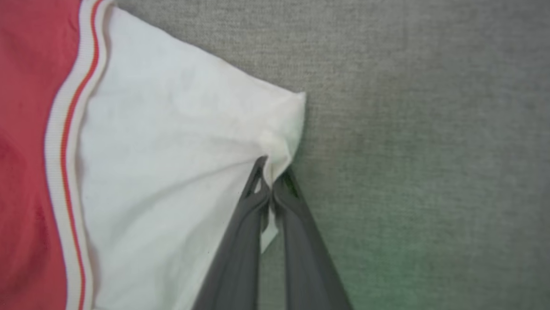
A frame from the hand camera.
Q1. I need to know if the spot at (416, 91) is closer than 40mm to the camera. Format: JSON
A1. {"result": false}

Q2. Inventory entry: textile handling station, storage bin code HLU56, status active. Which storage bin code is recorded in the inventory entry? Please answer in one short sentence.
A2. The recorded storage bin code is HLU56.

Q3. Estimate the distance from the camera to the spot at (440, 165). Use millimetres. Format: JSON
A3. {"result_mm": 87}

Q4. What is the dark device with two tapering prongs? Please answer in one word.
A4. Gripper

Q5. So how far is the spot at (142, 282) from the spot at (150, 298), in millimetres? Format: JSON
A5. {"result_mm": 9}

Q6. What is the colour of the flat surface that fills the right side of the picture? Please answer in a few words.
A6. Grey, with a greenish tint

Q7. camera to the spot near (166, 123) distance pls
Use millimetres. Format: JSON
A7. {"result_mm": 104}

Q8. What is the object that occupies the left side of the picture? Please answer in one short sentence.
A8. It is a piece of red and white fabric with a striped trim.

